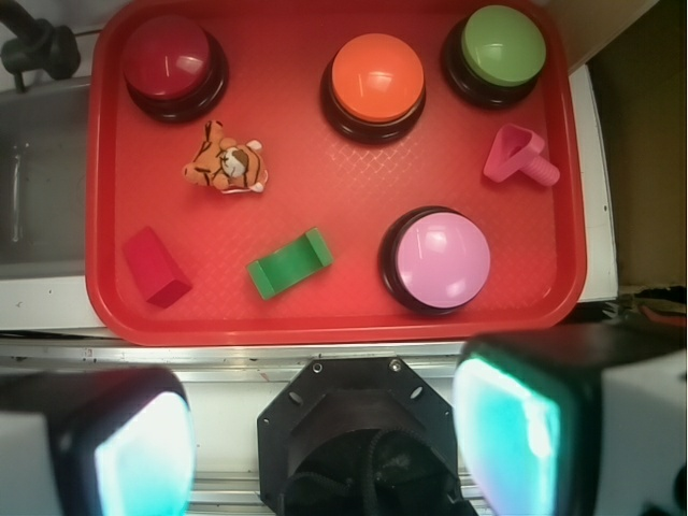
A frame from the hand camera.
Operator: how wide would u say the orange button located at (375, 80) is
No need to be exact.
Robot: 3 inches
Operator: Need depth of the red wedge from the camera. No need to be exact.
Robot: 11 inches
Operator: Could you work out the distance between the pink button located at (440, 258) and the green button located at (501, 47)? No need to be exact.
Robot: 7 inches
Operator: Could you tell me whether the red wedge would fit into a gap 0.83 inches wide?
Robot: No
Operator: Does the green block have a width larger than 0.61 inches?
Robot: Yes
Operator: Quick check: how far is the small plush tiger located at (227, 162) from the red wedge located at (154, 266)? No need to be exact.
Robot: 4 inches
